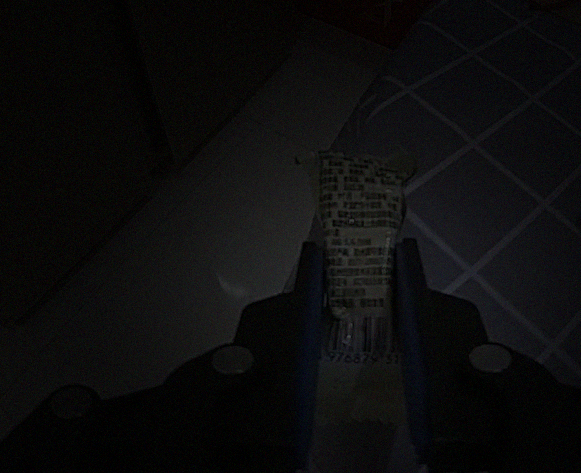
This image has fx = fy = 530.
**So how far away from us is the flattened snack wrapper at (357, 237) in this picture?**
approx. 4.6 inches

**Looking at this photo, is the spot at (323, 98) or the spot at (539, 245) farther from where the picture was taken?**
the spot at (323, 98)

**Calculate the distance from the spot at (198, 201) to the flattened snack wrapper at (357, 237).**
approx. 36.7 inches

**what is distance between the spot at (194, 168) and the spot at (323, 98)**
approx. 13.2 inches

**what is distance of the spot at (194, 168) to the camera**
approx. 42.1 inches

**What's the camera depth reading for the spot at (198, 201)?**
approx. 40.4 inches

